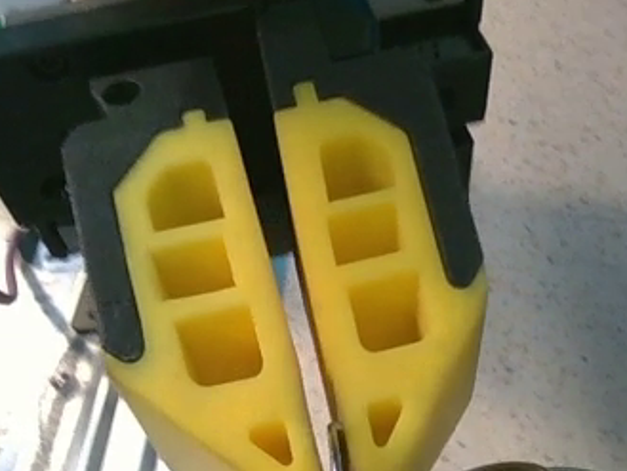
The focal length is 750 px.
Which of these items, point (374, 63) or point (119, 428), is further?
point (119, 428)

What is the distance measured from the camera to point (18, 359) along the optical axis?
43.1 centimetres

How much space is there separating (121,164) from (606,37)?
0.453 metres

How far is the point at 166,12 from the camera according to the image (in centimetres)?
12.8

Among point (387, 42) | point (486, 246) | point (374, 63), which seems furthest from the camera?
point (486, 246)

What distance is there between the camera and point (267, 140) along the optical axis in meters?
0.146

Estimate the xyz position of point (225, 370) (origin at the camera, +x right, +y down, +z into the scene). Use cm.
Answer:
(-1.3, 2.0, 11.1)

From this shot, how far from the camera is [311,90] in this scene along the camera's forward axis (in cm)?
11.8

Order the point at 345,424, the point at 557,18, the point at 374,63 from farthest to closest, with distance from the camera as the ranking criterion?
the point at 557,18, the point at 374,63, the point at 345,424

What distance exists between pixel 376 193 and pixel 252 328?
27mm

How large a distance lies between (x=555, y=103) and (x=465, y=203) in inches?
14.89

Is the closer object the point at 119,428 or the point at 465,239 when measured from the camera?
the point at 465,239

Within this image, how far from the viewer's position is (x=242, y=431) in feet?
0.324

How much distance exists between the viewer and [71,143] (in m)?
0.116

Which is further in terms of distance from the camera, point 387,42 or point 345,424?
point 387,42

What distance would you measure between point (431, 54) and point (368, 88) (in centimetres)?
3.9

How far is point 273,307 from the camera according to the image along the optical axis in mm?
105

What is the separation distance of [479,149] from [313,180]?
1.164ft

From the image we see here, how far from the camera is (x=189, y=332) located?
105 mm

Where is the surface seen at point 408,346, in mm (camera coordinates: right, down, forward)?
(13, 15, 104)

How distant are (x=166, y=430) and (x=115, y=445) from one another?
0.297 metres

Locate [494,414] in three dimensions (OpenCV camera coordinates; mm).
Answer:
(83, 82, 338)

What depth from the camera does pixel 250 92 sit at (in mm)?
138
